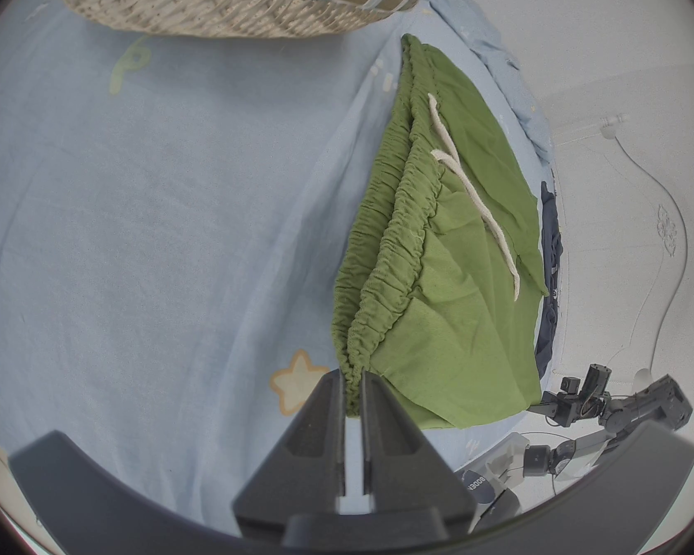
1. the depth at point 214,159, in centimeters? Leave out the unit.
8.6
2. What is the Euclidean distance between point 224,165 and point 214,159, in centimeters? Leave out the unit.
0.6
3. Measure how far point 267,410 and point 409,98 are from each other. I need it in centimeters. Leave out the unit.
24.2
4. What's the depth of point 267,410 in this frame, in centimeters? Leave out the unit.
10.2
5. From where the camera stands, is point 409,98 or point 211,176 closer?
point 211,176
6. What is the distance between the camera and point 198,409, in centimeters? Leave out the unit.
8.1
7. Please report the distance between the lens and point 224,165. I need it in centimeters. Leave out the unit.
8.9
